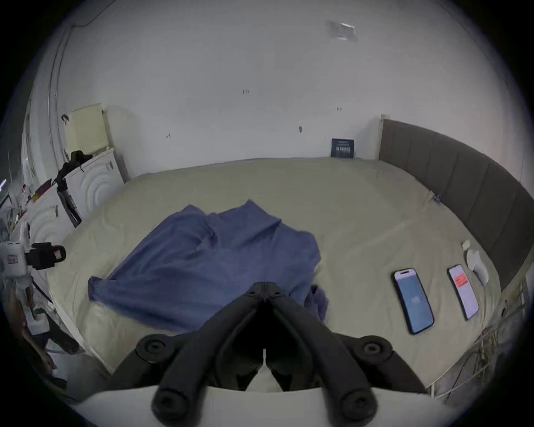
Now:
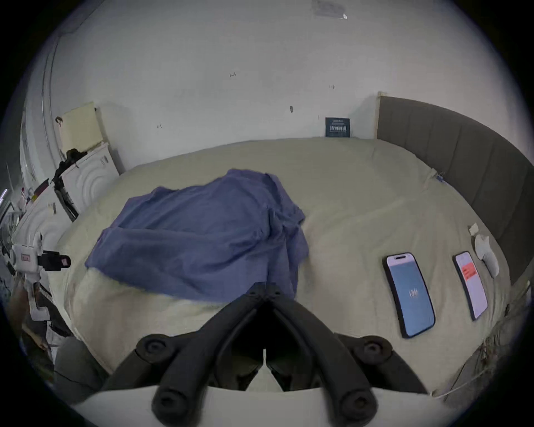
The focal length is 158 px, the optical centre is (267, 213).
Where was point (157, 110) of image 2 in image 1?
[167, 120]
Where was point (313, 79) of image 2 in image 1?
[322, 101]
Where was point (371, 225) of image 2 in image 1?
[380, 246]
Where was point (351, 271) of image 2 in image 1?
[367, 285]
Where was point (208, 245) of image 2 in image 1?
[247, 267]
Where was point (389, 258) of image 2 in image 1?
[396, 273]
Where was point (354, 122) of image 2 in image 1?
[358, 143]
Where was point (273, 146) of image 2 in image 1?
[283, 166]
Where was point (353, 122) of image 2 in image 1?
[357, 143]
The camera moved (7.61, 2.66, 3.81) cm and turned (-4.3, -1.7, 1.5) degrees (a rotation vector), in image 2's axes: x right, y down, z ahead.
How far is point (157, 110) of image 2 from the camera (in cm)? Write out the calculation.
Same point in image 1: (167, 120)
Lens distortion: too large to triangulate
Estimated depth ≈ 83.1 cm
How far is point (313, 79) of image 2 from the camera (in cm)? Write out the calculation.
Same point in image 1: (322, 101)
Lens distortion: too large to triangulate
Estimated depth ≈ 72.2 cm
